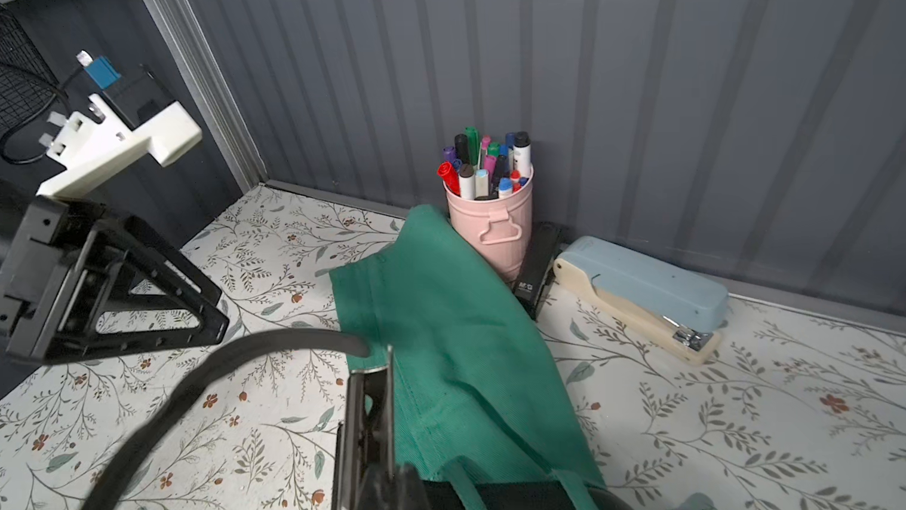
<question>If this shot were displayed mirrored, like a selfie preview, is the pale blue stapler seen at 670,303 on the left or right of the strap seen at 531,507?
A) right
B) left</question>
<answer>B</answer>
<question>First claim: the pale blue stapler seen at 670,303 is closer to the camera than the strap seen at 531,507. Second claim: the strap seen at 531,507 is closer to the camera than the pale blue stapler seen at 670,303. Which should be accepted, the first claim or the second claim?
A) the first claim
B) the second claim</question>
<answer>B</answer>
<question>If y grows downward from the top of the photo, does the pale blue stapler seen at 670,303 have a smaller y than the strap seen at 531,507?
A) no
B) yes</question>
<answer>B</answer>
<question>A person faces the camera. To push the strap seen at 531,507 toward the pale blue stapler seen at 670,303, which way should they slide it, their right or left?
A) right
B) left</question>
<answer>B</answer>
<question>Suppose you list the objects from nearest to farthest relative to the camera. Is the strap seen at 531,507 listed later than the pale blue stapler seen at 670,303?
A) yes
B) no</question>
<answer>B</answer>
